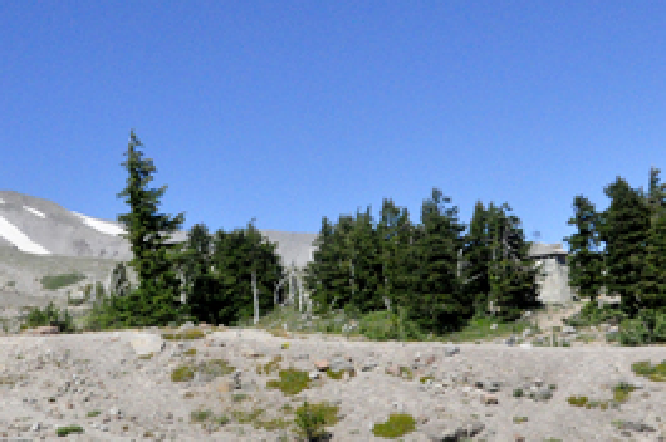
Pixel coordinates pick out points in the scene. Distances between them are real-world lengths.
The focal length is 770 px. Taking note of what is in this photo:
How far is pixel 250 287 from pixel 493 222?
972 inches

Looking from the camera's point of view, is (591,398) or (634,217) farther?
(634,217)

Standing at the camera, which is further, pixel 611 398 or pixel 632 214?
pixel 632 214

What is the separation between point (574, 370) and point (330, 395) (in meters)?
7.75

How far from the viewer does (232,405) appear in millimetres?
25023

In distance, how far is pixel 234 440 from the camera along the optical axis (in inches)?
915

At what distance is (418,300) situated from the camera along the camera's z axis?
54.9 meters

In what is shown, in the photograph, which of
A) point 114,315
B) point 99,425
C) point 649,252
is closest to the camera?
point 99,425

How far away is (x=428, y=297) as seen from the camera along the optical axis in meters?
54.4

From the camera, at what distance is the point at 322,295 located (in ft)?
247

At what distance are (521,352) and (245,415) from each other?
31.8ft

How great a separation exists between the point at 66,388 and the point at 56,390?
0.38 metres

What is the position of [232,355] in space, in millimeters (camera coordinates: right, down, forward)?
(-3733, 4930, 27864)

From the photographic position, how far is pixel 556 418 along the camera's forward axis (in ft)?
76.5

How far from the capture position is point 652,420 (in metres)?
22.9

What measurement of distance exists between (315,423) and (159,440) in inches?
184

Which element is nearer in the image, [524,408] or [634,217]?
[524,408]

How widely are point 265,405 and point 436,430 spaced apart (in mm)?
5525

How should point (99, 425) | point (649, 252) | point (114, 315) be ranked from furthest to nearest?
point (649, 252) > point (114, 315) > point (99, 425)

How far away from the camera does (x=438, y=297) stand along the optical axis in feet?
179

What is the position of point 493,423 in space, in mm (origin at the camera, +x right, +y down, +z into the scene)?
(4607, 5964, 23403)

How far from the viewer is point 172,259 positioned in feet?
144

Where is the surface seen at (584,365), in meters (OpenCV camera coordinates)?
(7.87, 4.64, 25.80)
